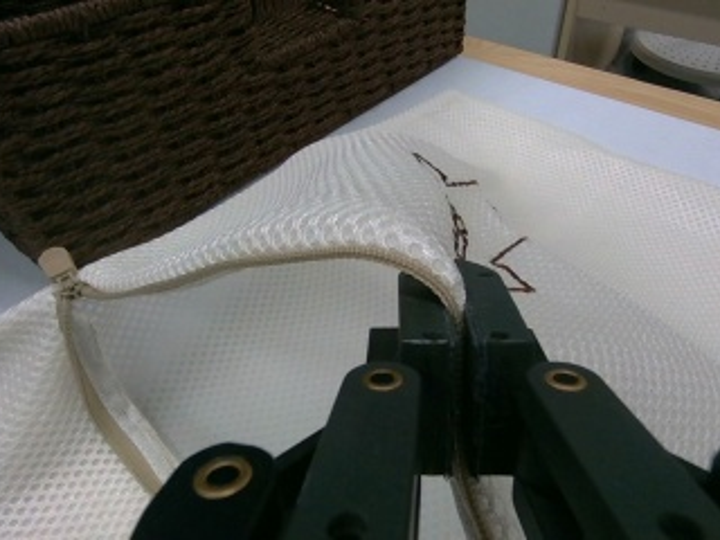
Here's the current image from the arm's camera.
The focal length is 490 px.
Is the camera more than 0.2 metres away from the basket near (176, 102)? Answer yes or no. Yes
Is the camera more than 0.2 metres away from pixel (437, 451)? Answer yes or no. No
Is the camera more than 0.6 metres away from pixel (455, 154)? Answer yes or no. No
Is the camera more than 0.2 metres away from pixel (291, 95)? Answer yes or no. Yes
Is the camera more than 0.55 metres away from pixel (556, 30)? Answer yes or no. Yes
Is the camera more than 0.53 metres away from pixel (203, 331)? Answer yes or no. No
